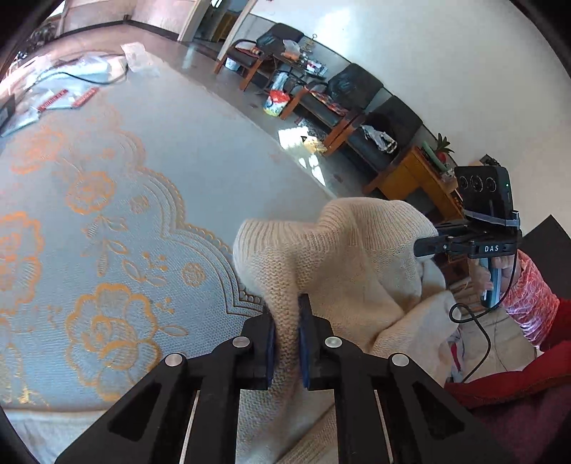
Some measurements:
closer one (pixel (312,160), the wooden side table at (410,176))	The wooden side table at (410,176)
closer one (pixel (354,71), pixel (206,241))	Pixel (206,241)
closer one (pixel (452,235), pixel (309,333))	Pixel (309,333)
